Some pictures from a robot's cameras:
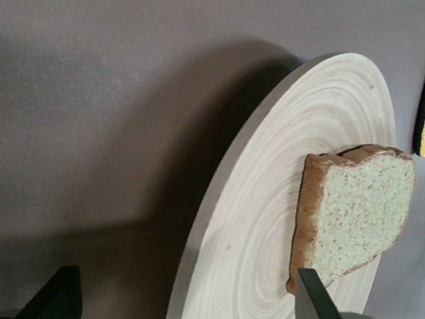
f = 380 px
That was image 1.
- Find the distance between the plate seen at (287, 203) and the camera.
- 11.1 inches
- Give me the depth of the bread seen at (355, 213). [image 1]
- 12.5 inches
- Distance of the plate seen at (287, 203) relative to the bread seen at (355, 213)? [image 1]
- 2.9 inches
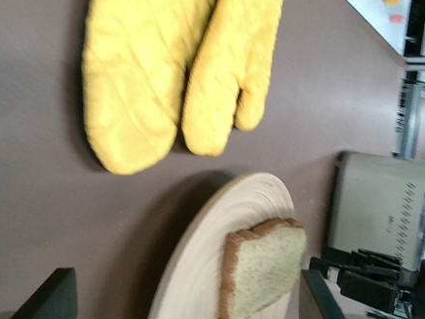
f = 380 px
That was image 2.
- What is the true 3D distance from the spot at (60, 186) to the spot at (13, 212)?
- 1.3 inches
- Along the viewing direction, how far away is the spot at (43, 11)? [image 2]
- 8.8 inches
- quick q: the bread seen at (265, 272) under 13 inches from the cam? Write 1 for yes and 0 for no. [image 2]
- 0
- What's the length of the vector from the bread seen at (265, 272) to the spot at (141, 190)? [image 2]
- 8.2 inches
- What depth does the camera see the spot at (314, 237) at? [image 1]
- 11.5 inches
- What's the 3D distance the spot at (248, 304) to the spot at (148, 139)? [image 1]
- 5.9 inches
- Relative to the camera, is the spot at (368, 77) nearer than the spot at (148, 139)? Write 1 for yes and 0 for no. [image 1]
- 0
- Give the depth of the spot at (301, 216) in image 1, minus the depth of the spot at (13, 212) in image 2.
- 2.5 inches
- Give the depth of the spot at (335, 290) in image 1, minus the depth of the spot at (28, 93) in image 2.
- 5.3 inches
